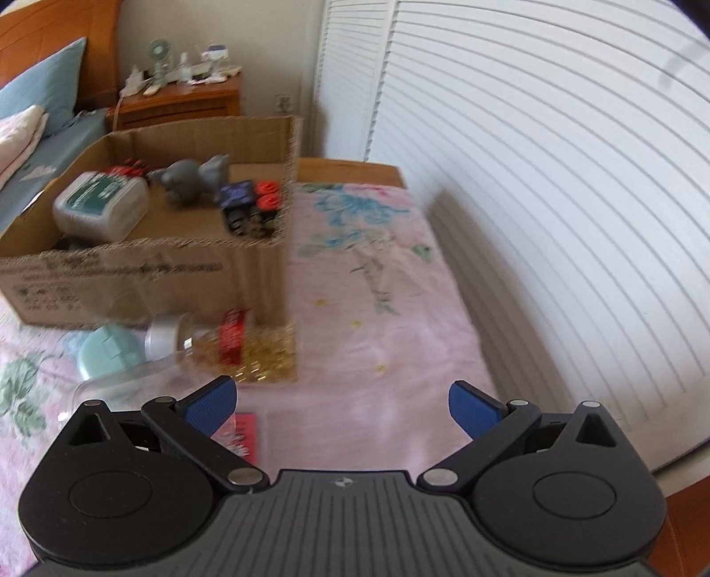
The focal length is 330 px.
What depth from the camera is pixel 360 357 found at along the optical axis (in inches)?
8.70

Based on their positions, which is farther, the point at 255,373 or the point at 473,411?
the point at 255,373

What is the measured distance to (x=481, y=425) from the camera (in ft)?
0.336

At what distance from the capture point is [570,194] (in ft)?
0.861

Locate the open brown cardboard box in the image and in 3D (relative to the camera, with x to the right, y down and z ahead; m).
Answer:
(132,270), at (-0.126, -0.019, 0.168)

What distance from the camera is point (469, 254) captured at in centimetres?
44.9

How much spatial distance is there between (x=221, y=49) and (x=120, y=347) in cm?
119.3

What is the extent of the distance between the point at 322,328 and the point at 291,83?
1.420m

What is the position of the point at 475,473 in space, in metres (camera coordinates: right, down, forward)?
(0.026, 0.034, 0.056)

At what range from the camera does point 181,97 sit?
0.819m

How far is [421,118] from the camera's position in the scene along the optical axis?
0.497m

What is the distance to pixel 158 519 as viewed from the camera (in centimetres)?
3.9

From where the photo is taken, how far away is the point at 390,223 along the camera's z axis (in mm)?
326

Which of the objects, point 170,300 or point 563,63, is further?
point 563,63

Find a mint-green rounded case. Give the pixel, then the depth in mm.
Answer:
(102, 350), 175 mm

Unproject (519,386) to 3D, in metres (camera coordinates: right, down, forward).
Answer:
(0.224, 0.106, 0.374)

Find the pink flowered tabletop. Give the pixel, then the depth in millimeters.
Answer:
(386, 355), 224 millimeters

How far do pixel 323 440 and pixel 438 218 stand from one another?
42.9cm

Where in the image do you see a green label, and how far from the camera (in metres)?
[100, 202], 0.214 metres

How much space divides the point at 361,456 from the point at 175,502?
14.9 centimetres

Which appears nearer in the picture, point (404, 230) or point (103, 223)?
point (103, 223)
